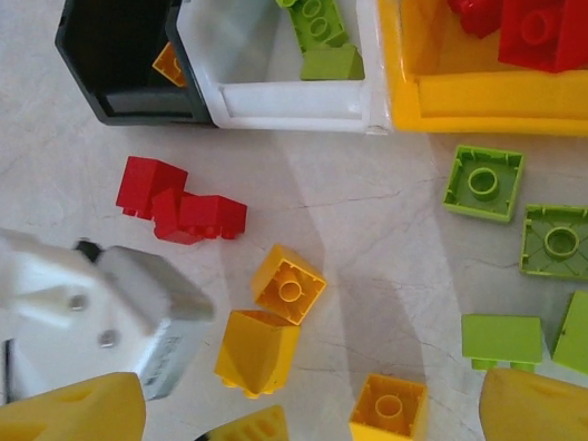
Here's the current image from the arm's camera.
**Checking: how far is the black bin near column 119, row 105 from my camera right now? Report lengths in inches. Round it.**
13 inches

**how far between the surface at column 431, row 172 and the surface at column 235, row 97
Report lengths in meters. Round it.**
0.12 meters

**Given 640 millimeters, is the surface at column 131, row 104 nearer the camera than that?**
Yes

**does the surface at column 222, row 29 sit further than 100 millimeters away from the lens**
Yes

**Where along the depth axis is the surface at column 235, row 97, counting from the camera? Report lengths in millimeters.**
269 millimeters

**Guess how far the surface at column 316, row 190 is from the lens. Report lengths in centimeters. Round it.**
28 centimeters

